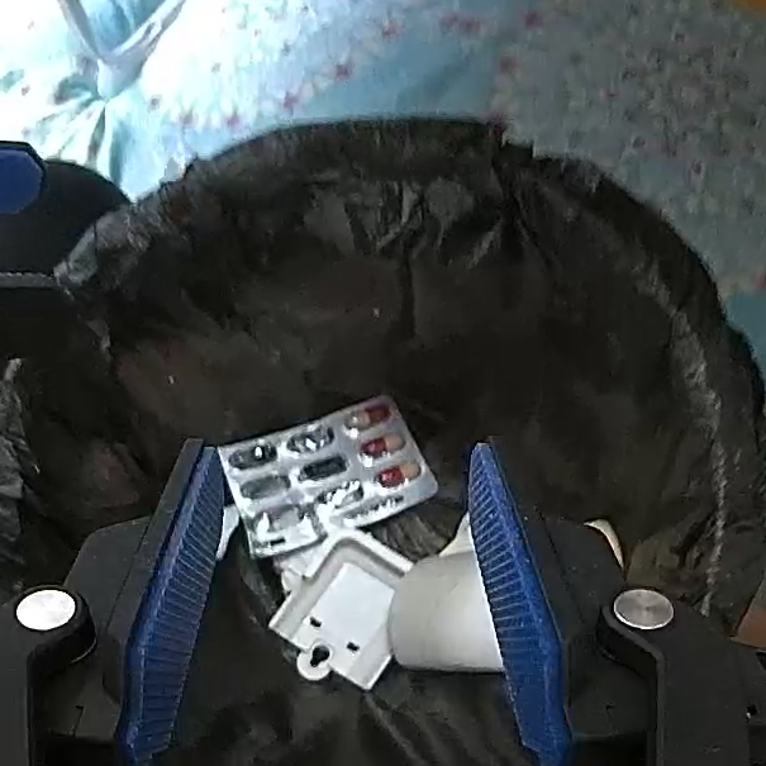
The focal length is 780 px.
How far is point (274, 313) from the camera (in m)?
0.318
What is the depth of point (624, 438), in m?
0.237
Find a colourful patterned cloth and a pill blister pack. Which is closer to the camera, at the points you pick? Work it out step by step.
Colourful patterned cloth: pixel (589, 60), depth: about 42.7 cm
Pill blister pack: pixel (350, 466), depth: about 35.9 cm
Depths: 35.9 < 42.7
Closer to the camera: pill blister pack
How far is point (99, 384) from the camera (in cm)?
27.3
